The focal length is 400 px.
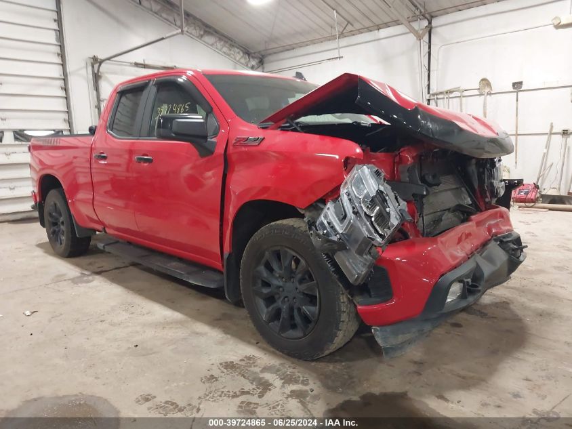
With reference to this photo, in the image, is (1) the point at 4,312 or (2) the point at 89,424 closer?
(2) the point at 89,424

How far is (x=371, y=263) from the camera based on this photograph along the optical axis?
69.5 inches

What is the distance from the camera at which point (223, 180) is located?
2.47 metres

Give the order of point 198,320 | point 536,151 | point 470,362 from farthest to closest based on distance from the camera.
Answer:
1. point 536,151
2. point 198,320
3. point 470,362

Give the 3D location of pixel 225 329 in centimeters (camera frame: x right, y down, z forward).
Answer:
(-42, 78, 276)

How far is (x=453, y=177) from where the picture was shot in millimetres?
2558

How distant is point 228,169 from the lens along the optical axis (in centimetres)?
245

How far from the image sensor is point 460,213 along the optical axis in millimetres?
2468

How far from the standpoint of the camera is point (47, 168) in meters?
4.35

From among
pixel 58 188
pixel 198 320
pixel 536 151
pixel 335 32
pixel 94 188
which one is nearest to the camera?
pixel 198 320

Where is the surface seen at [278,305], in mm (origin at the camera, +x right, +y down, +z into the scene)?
(-45, 529, 2328)

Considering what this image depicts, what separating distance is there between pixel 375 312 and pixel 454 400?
1.94 ft

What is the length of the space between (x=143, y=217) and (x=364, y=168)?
6.70 feet

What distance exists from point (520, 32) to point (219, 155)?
319 inches

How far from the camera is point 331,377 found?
2150mm

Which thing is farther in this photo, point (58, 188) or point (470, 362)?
point (58, 188)

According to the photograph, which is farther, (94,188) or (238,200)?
(94,188)

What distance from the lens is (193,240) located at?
2.79 metres

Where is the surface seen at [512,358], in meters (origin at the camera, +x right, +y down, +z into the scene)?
(1.31, 0.84, 2.33)

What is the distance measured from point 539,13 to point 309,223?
8.43 metres

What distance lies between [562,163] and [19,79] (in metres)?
10.9

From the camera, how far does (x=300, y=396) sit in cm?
199

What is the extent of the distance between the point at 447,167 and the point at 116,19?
9886 millimetres
